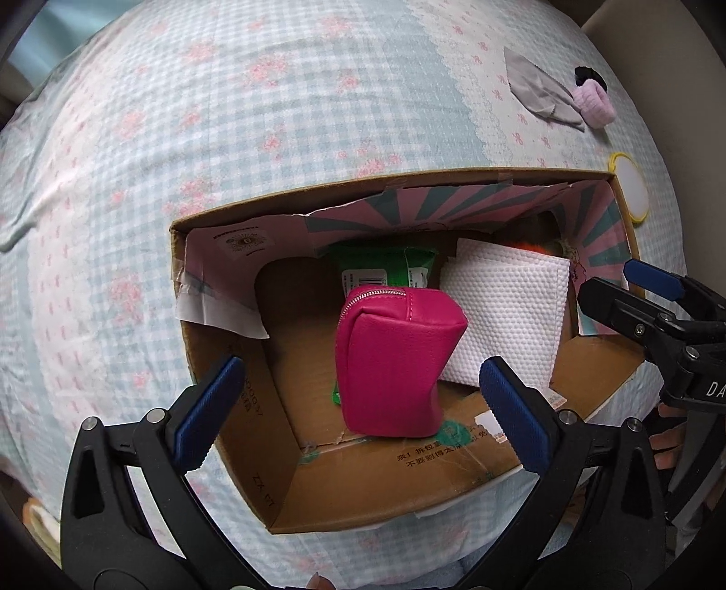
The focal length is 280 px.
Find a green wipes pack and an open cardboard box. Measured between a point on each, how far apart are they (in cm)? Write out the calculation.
Green wipes pack: at (386, 267), depth ~ 18.7 cm
Open cardboard box: at (281, 480), depth ~ 13.6 cm
Difference in the image plane ~ 15.0 cm
Depth difference = 18.7 - 13.6 = 5.1 cm
Straight-line distance = sqrt(difference in the image plane**2 + depth difference**2) = sqrt(15.0**2 + 5.1**2) = 15.8 cm
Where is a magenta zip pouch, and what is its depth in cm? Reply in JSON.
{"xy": [394, 363], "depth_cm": 14.3}
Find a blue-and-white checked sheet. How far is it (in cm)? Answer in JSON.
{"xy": [272, 113], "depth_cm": 21.7}
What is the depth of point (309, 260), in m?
0.20
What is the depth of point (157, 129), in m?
0.20
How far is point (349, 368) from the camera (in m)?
0.15
